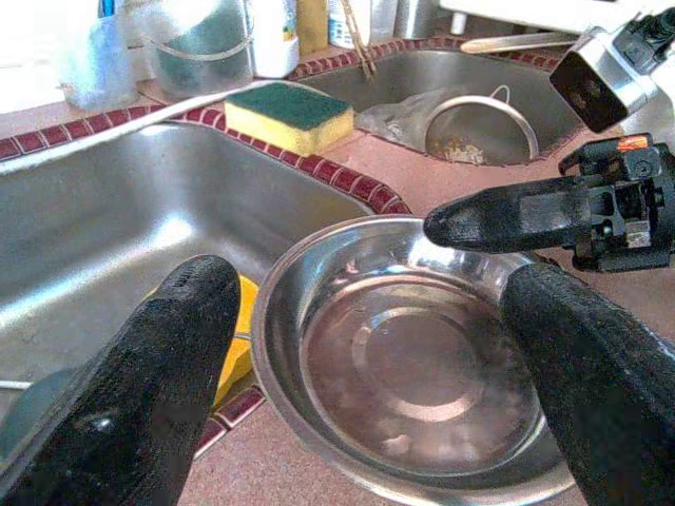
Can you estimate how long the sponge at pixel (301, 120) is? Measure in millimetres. 105 mm.
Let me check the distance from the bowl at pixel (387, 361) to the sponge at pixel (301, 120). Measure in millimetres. 228 mm.
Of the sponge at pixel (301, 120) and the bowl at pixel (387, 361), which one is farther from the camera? The sponge.
